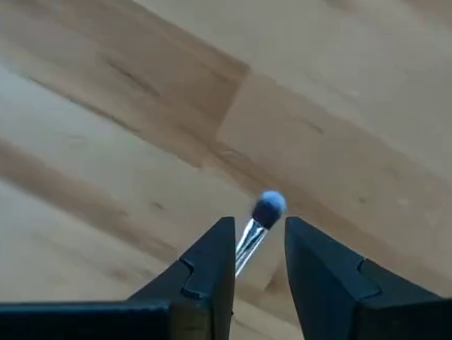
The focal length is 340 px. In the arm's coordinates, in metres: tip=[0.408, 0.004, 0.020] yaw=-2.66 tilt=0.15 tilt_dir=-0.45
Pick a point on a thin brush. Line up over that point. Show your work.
Thin brush: at (269, 208)
Going straight down, the gripper lands at: (263, 204)
Error right in the picture: about 0.003 m
Error up in the picture: about -0.001 m
Picture right, in the arm's axes = (cos(yaw), sin(yaw)) = (cos(-2.66), sin(-2.66)) = (-0.886, -0.463)
Picture up, in the arm's axes = (-sin(yaw), cos(yaw)) = (0.463, -0.886)
Move = error right * picture right + error up * picture up = 0.003 * (-0.886, -0.463) + (-0.001) * (0.463, -0.886) = (-0.003, -0.001) m
Target = tip + move = (0.408, 0.004) + (-0.003, -0.001) = (0.405, 0.003) m
Length of the move = sqrt((-0.003)^2 + (-0.001)^2) = 0.003 m
Lined up to begin with (within 0.02 m)? 0.003 < 0.02, so yes
